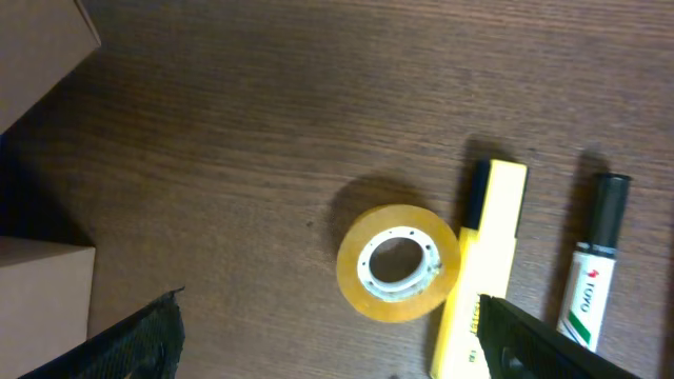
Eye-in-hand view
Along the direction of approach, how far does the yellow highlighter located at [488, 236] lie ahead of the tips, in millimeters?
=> 62 millimeters
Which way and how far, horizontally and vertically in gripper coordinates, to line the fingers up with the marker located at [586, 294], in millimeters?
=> 115 millimeters right, 37 millimeters down
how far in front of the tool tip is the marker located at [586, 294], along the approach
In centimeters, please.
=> 5.0 centimeters
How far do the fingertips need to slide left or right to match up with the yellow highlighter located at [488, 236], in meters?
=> 0.071 meters right
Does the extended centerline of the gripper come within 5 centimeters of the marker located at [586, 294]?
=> no
